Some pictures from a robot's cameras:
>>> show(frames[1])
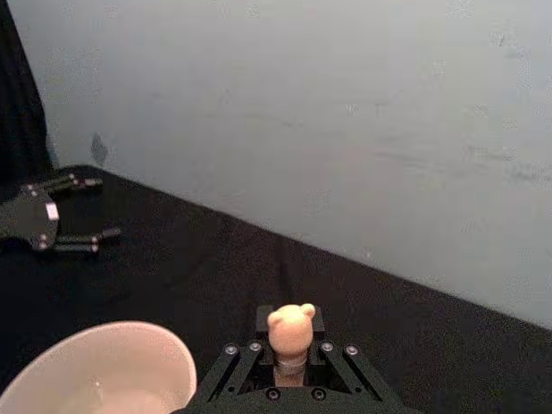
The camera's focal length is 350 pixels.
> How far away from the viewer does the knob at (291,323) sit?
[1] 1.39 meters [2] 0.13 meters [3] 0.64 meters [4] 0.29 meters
2
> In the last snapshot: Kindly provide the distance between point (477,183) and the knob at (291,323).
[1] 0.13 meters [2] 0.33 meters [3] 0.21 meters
2
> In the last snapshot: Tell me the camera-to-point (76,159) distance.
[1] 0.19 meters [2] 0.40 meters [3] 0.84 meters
3
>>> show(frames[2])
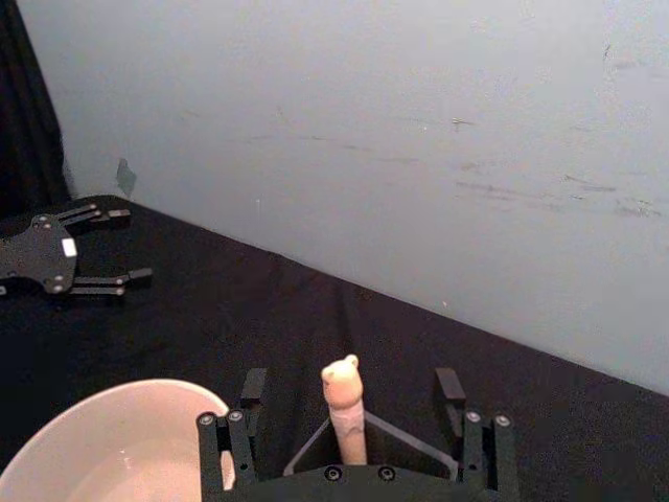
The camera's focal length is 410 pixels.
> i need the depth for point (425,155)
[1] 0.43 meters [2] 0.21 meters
1
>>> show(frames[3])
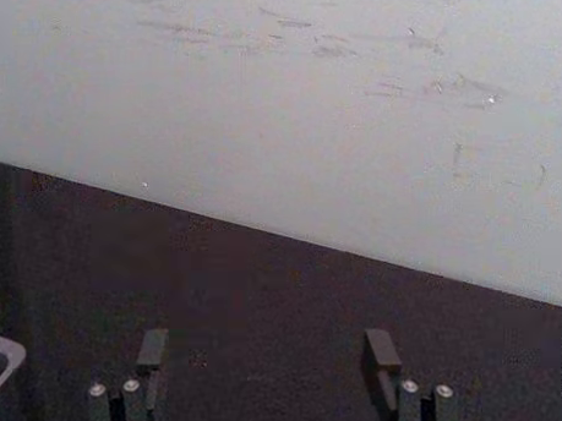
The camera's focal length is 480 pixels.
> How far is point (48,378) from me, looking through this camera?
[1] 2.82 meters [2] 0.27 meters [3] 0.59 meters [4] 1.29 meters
2
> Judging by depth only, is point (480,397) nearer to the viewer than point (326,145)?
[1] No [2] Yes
2
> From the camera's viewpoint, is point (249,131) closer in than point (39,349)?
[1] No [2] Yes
1
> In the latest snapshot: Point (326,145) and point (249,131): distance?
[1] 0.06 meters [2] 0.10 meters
1
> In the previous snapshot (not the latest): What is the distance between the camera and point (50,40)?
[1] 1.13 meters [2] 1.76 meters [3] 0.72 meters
3
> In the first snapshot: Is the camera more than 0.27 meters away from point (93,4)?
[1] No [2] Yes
2
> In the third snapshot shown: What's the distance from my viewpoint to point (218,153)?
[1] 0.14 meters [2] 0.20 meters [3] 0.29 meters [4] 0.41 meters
4
